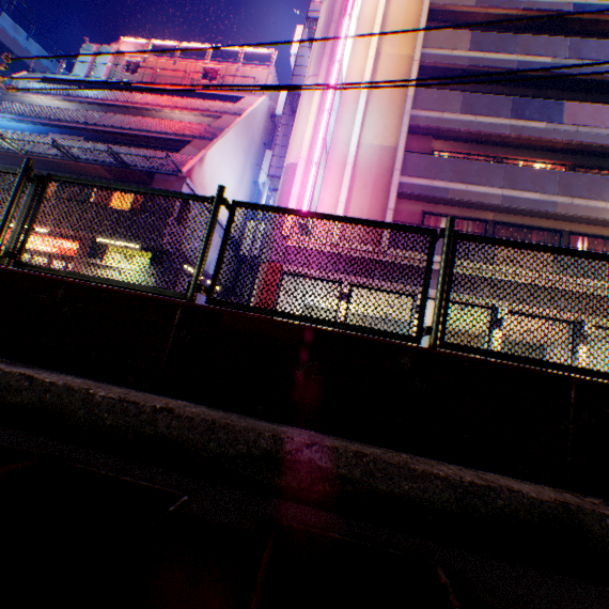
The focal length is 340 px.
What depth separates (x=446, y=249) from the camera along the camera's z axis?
10.3 ft

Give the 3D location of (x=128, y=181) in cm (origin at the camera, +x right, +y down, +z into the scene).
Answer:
(-811, -572, 1589)

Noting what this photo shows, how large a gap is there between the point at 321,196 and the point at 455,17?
450 inches

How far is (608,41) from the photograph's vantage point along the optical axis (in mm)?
14065

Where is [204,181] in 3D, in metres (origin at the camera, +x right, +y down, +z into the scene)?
(-4.63, -5.75, 15.93)

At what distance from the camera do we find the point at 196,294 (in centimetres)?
335

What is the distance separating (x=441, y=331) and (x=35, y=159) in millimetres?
19744

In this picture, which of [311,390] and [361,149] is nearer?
[311,390]

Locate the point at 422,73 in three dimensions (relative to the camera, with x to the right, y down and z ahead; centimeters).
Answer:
(556, -1088, 1595)

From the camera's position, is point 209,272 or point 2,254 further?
point 209,272

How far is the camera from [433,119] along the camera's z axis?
1426cm

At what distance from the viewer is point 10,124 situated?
19.4 m

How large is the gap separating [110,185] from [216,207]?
144cm

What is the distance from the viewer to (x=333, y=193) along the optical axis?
1428cm

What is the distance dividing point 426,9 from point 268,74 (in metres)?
11.7

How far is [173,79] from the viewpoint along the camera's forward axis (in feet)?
79.3

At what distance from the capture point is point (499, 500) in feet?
6.51

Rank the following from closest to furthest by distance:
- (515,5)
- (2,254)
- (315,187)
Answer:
(2,254) < (315,187) < (515,5)

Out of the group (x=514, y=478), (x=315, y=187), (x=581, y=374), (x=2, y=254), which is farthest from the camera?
(x=315, y=187)

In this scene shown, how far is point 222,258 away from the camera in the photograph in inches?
141

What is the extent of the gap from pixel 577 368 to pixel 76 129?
907 inches

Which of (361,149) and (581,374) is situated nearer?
(581,374)

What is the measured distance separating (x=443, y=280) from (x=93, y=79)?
3035 centimetres
